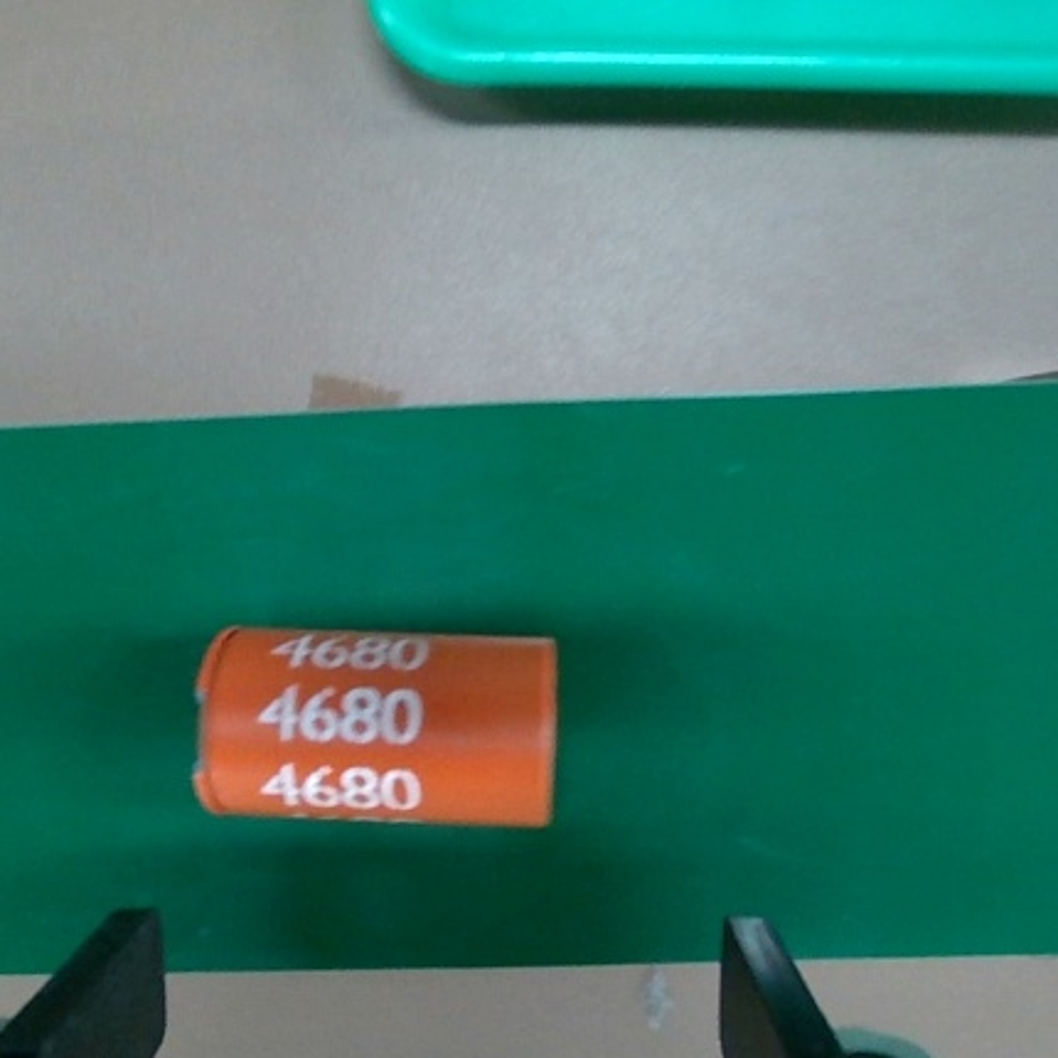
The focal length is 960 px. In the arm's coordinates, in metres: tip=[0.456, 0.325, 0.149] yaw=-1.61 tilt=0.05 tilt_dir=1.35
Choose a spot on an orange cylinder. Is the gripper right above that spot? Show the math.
Orange cylinder: pixel (380, 722)
Going straight down, the gripper lands at: (484, 789)
Error right in the image ≈ -0.016 m
Error up in the image ≈ 0.031 m
Image right, in the arm's axes = (cos(yaw), sin(yaw)) = (cos(-1.61), sin(-1.61)) = (-0.039, -0.999)
Image up, in the arm's axes = (-sin(yaw), cos(yaw)) = (0.999, -0.039)
Move = error right × image right + error up × image up = -0.016 × (-0.039, -0.999) + 0.031 × (0.999, -0.039) = (0.032, 0.015) m
Target = tip + move = (0.456, 0.325) + (0.032, 0.015) = (0.488, 0.340) m
Distance to move = √(0.032² + 0.015²) = 0.035 m
Lined up (within 0.02 m)? 0.035 ≥ 0.02, so no
